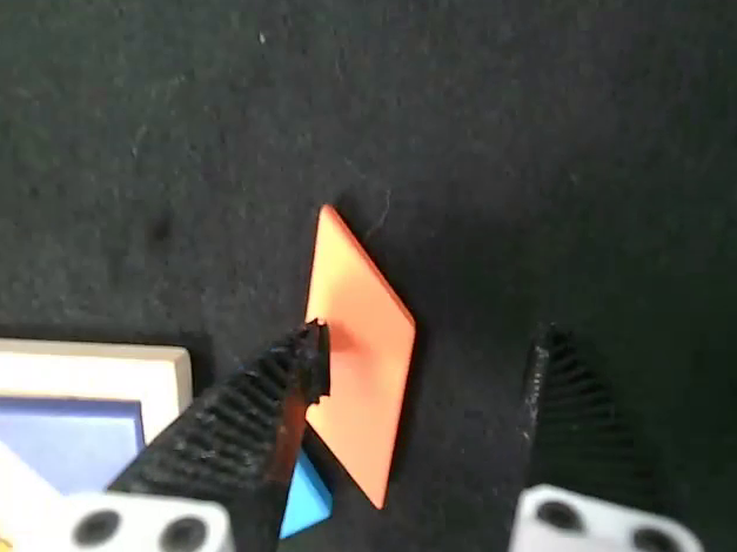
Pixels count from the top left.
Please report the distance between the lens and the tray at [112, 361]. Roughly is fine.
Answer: ~5 inches.
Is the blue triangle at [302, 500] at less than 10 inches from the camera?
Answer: Yep.
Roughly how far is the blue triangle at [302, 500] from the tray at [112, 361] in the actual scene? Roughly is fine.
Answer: ~2 inches.
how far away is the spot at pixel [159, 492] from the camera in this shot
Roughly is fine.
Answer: ~3 inches.
